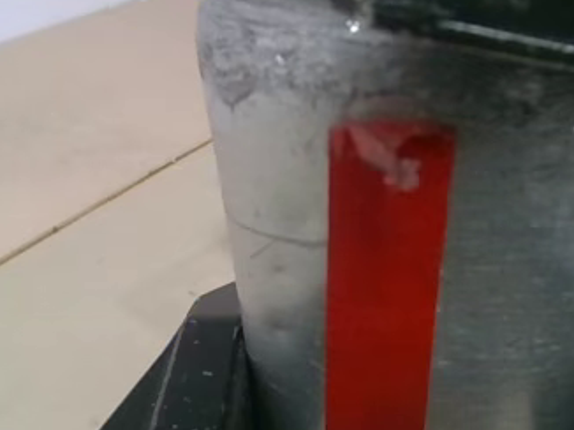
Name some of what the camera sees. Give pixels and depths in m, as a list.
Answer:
- jar [511, 275]: 0.058 m

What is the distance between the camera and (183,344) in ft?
0.245

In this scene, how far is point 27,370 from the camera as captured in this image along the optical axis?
9.54 inches

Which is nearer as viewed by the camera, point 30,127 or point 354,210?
point 354,210

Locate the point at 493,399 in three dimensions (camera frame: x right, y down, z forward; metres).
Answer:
(0.019, 0.017, 0.063)

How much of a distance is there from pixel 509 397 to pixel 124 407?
0.123 feet

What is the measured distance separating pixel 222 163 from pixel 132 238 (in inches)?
10.24

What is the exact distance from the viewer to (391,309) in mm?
57

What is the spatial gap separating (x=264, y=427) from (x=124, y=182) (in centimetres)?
31.1

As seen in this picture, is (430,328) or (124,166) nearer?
(430,328)

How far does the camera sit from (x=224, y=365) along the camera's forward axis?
0.072 m

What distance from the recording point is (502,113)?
5.4 cm

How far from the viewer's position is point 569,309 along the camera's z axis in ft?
0.198

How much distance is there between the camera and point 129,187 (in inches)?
14.51

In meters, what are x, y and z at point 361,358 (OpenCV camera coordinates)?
(0.007, 0.012, 0.059)

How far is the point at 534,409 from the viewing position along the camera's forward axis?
64mm

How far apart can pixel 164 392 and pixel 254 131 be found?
2.8 cm
